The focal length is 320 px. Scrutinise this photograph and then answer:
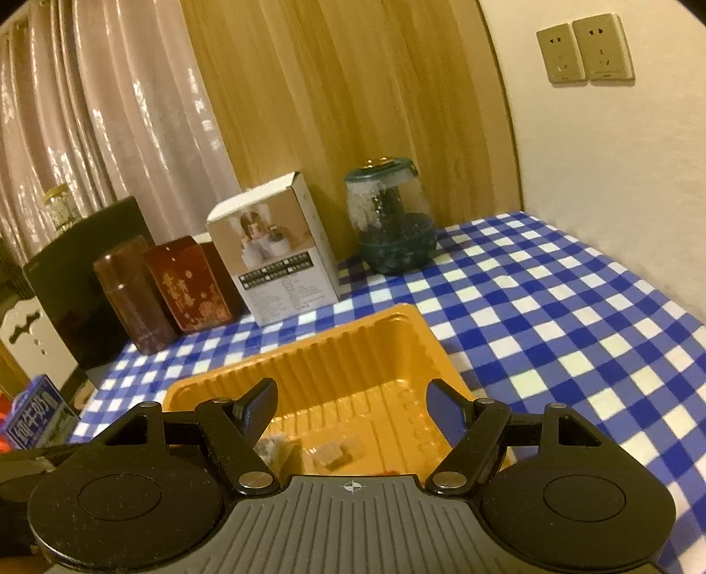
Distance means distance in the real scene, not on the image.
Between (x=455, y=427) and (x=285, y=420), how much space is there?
252 millimetres

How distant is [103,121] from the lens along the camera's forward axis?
1.030 m

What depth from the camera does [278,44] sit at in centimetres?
40.5

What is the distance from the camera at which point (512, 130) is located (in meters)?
0.509

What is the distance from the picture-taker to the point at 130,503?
0.042m

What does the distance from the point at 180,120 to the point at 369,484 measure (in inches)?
61.31

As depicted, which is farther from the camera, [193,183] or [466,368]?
[193,183]

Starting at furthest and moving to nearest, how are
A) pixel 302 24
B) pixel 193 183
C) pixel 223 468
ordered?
pixel 193 183, pixel 302 24, pixel 223 468

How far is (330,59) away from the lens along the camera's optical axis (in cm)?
43.0

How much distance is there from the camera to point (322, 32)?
1.318 feet

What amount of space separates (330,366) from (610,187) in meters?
0.431

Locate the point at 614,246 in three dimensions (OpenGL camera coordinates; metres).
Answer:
(0.376, 0.083, -0.358)

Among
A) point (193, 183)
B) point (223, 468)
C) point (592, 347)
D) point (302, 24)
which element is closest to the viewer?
point (223, 468)

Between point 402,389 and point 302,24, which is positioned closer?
point 402,389

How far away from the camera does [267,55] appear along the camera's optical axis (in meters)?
0.412

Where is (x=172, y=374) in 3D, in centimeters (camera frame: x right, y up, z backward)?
(-27.3, -10.6, -44.3)

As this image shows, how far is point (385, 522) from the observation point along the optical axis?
0.047 meters

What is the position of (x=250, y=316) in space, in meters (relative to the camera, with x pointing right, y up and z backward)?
(-0.170, -0.020, -0.537)

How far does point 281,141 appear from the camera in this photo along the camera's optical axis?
49.0 centimetres

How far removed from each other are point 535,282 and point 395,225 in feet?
0.682

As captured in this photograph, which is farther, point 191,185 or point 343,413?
point 191,185

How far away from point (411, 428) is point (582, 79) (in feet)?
1.562

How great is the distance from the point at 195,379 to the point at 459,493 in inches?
12.58
